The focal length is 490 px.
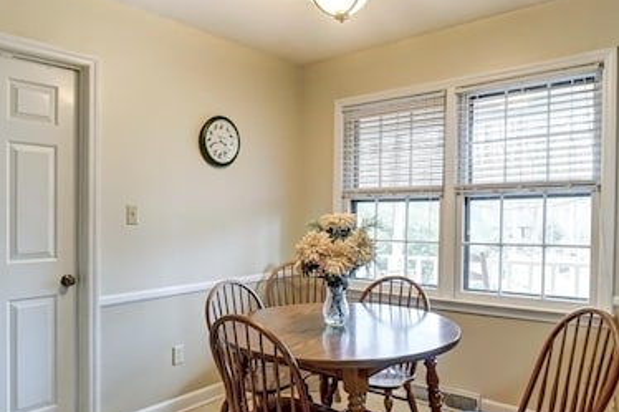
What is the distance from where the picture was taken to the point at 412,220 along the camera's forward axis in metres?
3.46

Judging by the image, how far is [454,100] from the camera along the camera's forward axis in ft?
10.4

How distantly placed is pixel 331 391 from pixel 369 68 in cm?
222

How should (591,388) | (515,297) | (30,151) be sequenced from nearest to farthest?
(591,388), (30,151), (515,297)

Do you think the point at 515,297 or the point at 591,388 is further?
the point at 515,297

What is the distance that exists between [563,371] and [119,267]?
255cm

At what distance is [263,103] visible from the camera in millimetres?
3694

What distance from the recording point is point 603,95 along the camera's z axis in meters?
2.61

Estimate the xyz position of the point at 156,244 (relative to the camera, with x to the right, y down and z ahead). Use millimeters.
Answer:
(-932, 225, 3002)

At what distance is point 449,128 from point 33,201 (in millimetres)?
2470

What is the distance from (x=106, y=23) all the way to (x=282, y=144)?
1.57 m

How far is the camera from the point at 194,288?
3212mm

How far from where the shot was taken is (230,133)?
3432mm

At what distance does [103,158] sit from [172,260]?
77 centimetres

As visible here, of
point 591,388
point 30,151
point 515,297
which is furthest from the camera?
point 515,297

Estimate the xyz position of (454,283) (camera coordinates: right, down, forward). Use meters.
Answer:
(0.92, 0.49, 3.19)

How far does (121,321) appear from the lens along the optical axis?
2.84 meters

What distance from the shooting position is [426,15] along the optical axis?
295cm

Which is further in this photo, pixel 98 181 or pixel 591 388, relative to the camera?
pixel 98 181

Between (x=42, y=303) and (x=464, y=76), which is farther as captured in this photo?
(x=464, y=76)

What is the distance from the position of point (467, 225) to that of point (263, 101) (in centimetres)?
172

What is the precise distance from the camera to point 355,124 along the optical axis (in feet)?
12.3

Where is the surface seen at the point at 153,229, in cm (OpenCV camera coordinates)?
(-95, 13, 298)
